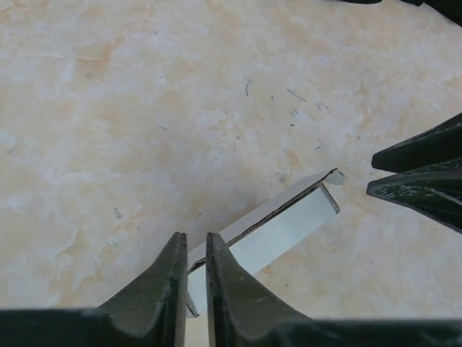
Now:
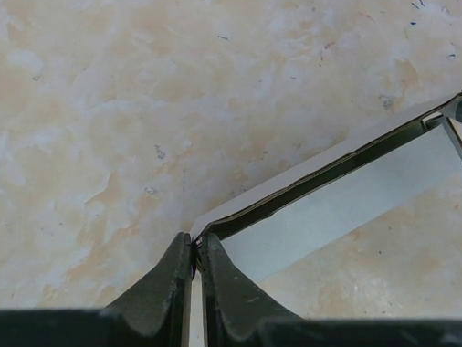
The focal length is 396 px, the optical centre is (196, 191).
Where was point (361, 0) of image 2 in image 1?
[257, 108]
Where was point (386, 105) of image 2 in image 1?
[281, 180]
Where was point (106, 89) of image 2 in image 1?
[72, 163]
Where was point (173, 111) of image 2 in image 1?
[127, 182]
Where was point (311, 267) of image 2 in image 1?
hidden
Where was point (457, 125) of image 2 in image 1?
[327, 194]
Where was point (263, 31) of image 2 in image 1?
[192, 125]
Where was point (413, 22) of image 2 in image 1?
[292, 124]
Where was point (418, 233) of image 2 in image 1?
[311, 270]
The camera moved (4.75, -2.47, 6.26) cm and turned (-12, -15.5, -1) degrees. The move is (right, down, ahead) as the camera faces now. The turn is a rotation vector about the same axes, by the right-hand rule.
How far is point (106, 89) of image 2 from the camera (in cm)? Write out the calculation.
Same point in image 1: (72, 163)
Lens distortion: small
Corrected for the turn = (72, 163) rotated by (12, 15.5, 1) degrees = (182, 79)
Shift in x = 182 - 106 = 76 px
Pixels from centre = 182 - 196 = -14 px
Depth = (focal length * move right - pixels from centre * move ahead) / shift = (396 * 4.75 - (-14) * 6.26) / 76 = (1881 - (-87.64)) / 76 = 1968.64 / 76 = 25.9 cm
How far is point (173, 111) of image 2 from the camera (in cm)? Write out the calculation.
Same point in image 1: (127, 182)
Lens distortion: small
Corrected for the turn = (127, 182) rotated by (12, 15.5, 1) degrees = (236, 97)
Shift in x = 236 - 173 = 63 px
Pixels from centre = 236 - 196 = 40 px
Depth = (focal length * move right - pixels from centre * move ahead) / shift = (396 * 4.75 - 40 * 6.26) / 63 = (1881 - 250.4) / 63 = 1630.6 / 63 = 25.9 cm
